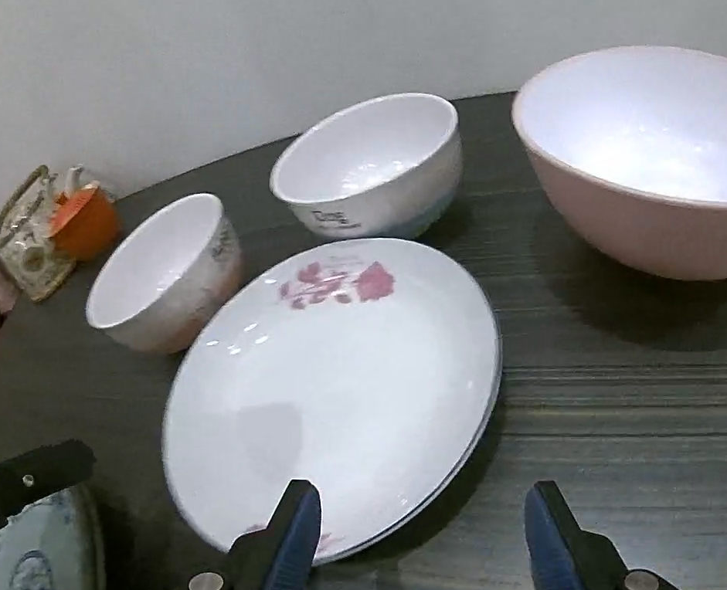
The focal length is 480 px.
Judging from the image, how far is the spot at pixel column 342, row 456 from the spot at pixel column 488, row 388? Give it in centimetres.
7.6
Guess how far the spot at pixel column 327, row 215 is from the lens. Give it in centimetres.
27.2
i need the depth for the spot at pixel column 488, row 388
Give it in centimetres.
17.3
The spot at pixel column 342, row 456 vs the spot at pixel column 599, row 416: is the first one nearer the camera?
No
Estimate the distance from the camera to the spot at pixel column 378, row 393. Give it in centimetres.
22.4
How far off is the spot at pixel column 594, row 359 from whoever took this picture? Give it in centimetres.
19.7
